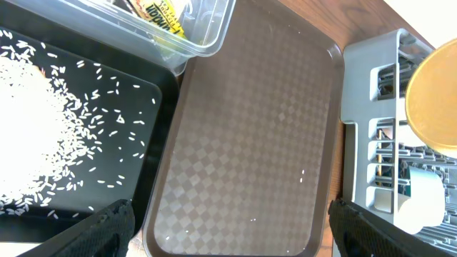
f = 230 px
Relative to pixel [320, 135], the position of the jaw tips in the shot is lower.
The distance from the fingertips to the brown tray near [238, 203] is 9.8 inches.
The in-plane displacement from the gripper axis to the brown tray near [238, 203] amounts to 0.5 inches right and 6.7 inches down.
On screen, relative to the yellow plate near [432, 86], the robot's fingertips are lower.
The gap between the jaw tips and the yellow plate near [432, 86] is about 16.4 inches.
